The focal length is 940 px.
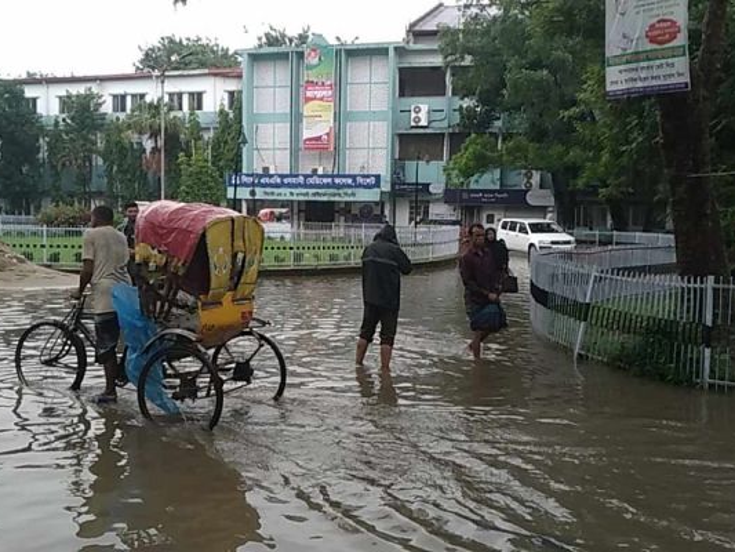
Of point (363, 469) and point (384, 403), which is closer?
point (363, 469)

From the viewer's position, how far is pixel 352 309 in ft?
58.4

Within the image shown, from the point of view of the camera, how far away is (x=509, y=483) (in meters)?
6.57

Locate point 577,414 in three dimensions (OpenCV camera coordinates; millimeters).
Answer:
(1938, 1283, 8829)

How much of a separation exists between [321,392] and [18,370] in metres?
3.17

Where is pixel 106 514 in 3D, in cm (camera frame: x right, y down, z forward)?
(-160, 146, 570)

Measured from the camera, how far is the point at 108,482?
6.34 metres

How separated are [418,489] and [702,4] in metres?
13.3

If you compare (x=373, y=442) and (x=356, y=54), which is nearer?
(x=373, y=442)

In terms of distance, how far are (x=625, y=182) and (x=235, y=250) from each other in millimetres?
17486

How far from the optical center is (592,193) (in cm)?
4974

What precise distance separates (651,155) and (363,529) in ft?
49.0

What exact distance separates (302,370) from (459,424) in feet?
9.86

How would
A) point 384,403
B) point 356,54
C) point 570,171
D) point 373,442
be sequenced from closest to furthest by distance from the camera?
point 373,442
point 384,403
point 570,171
point 356,54

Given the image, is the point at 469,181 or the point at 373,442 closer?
the point at 373,442

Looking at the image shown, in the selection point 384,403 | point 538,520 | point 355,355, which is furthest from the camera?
point 355,355

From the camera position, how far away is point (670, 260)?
76.4ft

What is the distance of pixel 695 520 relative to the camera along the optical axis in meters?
5.87

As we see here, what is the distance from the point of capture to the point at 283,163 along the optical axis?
53052 mm

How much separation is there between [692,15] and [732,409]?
9.74 meters

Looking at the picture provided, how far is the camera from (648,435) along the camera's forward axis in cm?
809

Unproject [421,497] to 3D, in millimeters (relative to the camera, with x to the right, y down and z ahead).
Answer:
(351, 1450, 6196)

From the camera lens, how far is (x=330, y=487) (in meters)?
6.35
